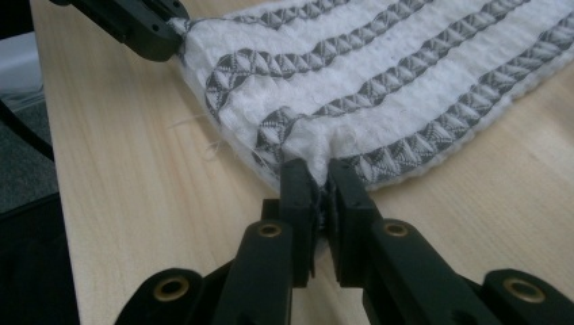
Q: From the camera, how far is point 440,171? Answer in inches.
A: approximately 5.0 inches
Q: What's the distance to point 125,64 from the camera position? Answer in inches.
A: approximately 6.5 inches
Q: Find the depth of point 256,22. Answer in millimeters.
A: approximately 166 millimeters
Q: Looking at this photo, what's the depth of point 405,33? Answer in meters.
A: approximately 0.169 meters
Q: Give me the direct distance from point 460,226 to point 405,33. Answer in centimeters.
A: approximately 11.4 centimeters
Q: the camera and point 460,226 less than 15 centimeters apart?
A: yes
